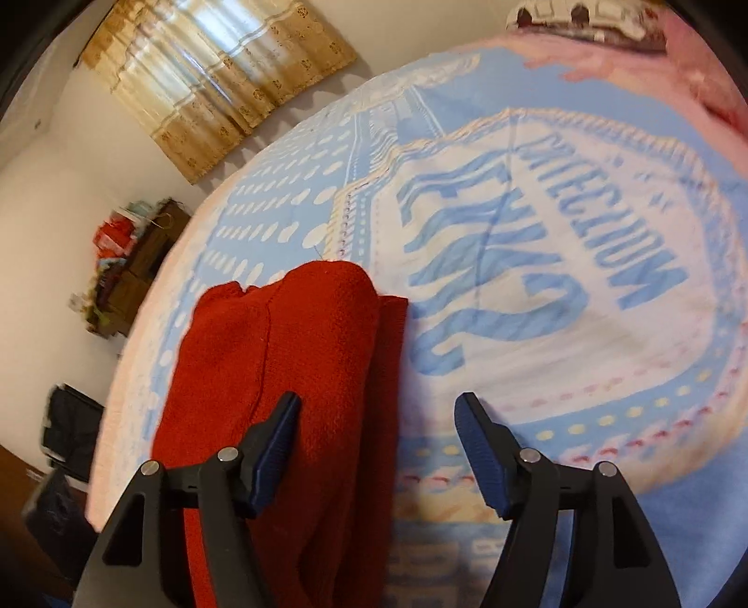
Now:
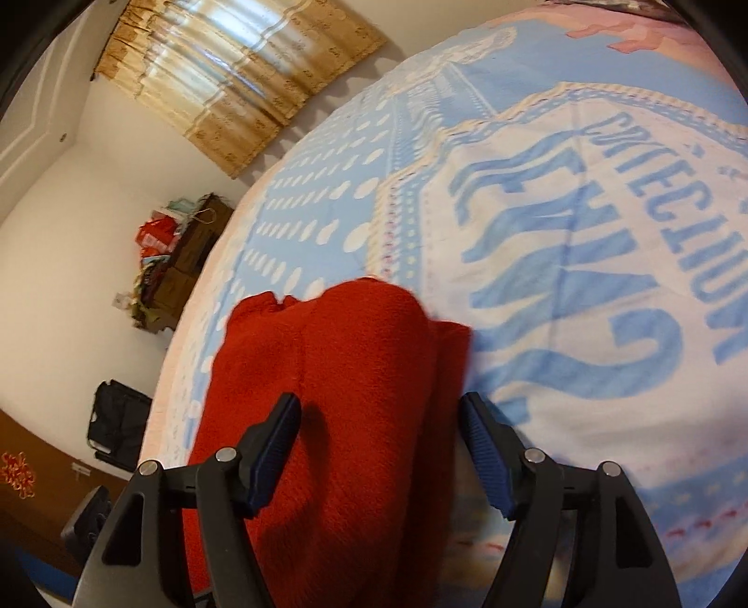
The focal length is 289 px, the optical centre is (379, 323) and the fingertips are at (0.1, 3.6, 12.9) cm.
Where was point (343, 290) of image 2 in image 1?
[305, 270]
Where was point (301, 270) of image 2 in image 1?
[262, 265]
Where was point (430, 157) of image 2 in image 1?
[383, 170]
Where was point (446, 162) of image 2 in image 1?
[396, 174]
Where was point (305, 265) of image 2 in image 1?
[267, 261]
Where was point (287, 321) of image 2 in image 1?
[252, 302]
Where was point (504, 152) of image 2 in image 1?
[446, 167]
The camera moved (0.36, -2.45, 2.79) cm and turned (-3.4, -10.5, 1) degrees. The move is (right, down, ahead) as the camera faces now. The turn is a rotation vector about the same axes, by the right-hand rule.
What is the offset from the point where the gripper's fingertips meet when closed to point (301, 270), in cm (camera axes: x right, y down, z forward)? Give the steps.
In image 1: (262, 265)
Lens distortion: too large to triangulate
Estimated depth ~ 25.8 cm
Right of the camera ~ -7.3 cm
Down from the camera ~ -4.9 cm
From the fingertips = (right, down, depth) - fingertips = (-7.3, -4.9, 25.8) - (0.1, 3.6, 12.9) = (-7.4, -8.5, 12.9) cm
Would closing now pinch that exact spot? no
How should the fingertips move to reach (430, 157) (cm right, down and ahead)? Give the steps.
In image 1: (383, 170)
Lens distortion: too large to triangulate
Estimated depth ~ 20.8 cm
Right of the camera ~ 4.2 cm
Down from the camera ~ -13.8 cm
From the fingertips = (right, down, depth) - fingertips = (4.2, -13.8, 20.8) - (0.1, 3.6, 12.9) = (4.1, -17.4, 7.9) cm
Would closing now pinch that exact spot? no
